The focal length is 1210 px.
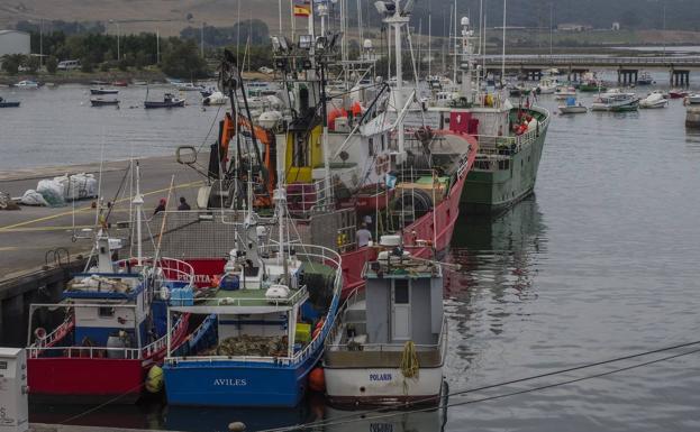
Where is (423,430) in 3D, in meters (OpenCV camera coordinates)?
(1.62, 4.77, 26.86)

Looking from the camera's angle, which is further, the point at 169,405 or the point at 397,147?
the point at 397,147

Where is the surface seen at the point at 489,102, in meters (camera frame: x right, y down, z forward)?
(7.37, -6.01, 64.00)

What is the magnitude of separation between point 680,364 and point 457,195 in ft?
62.8

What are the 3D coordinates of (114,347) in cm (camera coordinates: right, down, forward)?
(-530, 295, 2714)

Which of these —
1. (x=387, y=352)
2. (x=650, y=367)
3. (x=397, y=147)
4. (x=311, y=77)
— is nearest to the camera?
(x=387, y=352)

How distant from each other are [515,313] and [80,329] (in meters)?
15.5

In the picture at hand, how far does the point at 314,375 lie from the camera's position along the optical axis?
90.9 feet

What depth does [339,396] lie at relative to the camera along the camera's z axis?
26.9 meters

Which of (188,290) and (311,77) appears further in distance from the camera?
(311,77)

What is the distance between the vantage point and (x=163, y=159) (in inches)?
2623

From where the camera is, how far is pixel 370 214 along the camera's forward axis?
4059cm

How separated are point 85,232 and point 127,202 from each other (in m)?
13.2

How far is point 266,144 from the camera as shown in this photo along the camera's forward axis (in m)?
39.1

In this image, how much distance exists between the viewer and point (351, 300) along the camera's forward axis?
32.5 m

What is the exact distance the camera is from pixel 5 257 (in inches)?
1375

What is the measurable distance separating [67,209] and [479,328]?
17.9m

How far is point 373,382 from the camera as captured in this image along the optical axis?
26.7 m

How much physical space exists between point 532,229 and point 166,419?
31.3m

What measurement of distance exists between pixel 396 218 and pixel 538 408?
1378cm

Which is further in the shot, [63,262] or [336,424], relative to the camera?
[63,262]

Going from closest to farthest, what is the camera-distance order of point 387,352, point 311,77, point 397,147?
point 387,352
point 311,77
point 397,147

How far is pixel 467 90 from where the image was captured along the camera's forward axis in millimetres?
64438
